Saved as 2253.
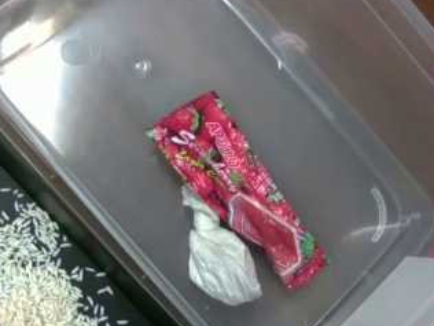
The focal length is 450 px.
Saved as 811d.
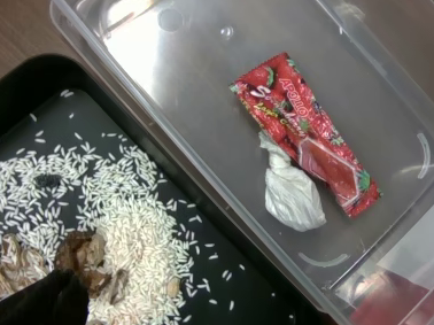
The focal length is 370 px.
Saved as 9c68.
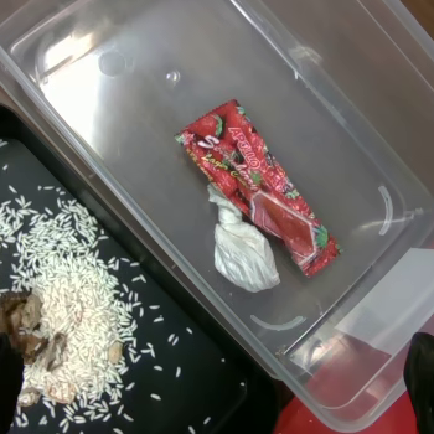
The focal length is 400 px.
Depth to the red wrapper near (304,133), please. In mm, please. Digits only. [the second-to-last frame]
277
